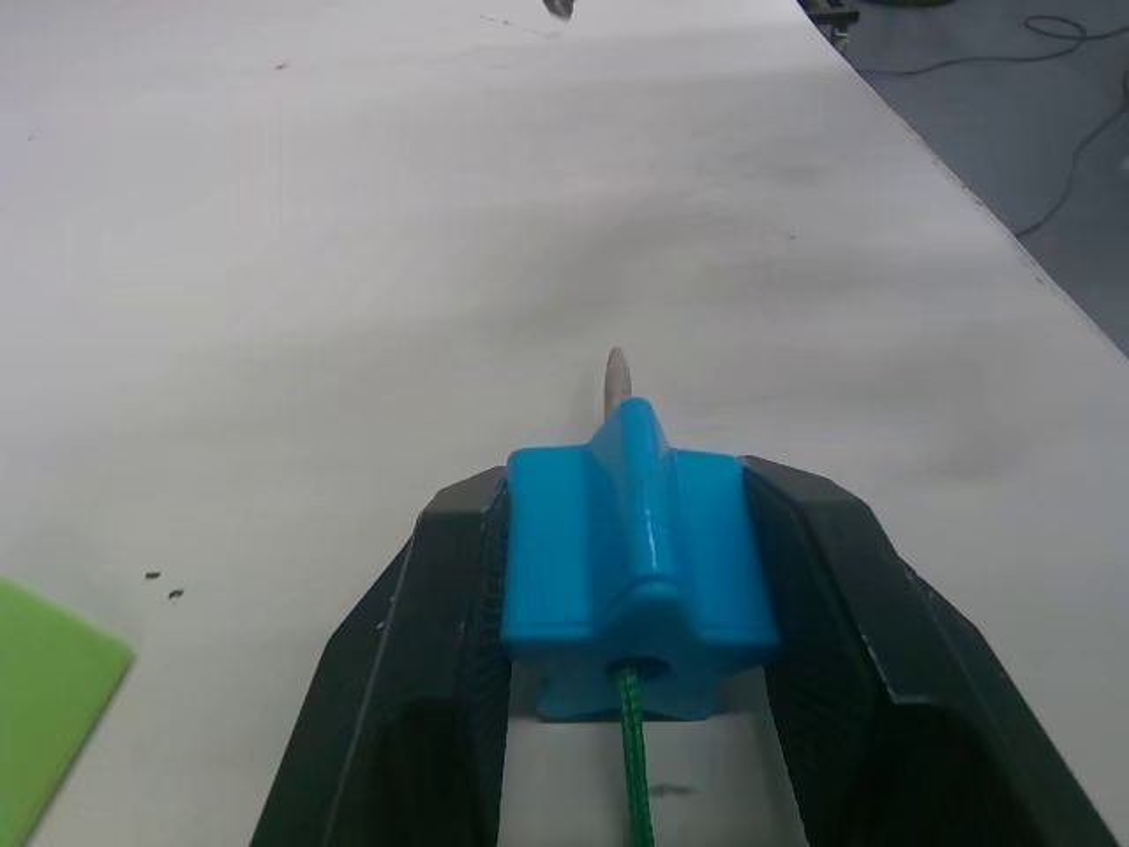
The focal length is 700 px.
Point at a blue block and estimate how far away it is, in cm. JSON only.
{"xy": [637, 577], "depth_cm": 7.0}
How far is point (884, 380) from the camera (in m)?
0.131
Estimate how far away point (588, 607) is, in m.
0.076
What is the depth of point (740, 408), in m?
0.127
